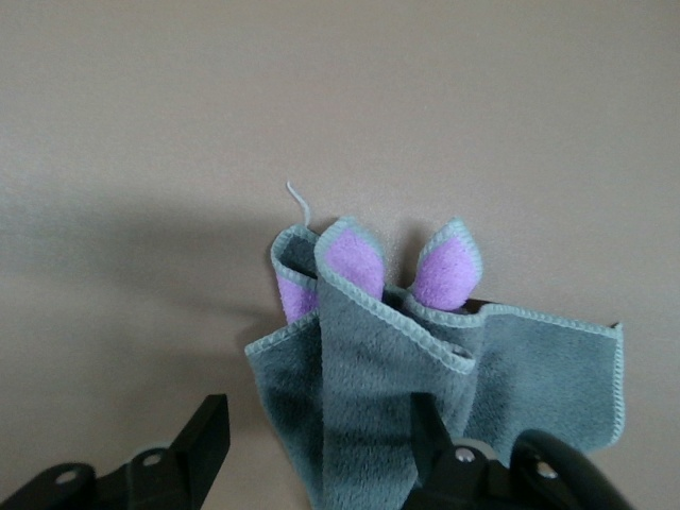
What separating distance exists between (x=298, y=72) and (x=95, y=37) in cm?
8.9

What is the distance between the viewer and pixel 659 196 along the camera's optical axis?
0.20 m

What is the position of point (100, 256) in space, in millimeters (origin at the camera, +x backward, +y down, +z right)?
(-178, 0, -106)

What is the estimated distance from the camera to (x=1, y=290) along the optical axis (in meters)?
0.17

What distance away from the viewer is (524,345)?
7.57 inches

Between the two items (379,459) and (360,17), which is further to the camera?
(360,17)

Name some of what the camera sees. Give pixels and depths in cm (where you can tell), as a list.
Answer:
- towel (425, 373): 14.8 cm
- loose thread (305, 210)

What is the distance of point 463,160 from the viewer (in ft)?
0.64

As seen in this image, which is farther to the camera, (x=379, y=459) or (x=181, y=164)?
(x=181, y=164)

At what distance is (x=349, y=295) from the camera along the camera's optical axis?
5.91 inches

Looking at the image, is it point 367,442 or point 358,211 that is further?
point 358,211

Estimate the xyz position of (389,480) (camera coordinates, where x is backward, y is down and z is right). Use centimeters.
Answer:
(-15.6, 8.6, 1.8)

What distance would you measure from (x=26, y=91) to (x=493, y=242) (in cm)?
21.8

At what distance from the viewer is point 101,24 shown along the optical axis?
7.00 inches

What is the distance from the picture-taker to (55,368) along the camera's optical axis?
0.575 ft

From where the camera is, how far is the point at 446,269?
0.537 ft

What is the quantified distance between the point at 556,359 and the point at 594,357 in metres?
0.02

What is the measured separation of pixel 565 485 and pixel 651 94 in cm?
20.3
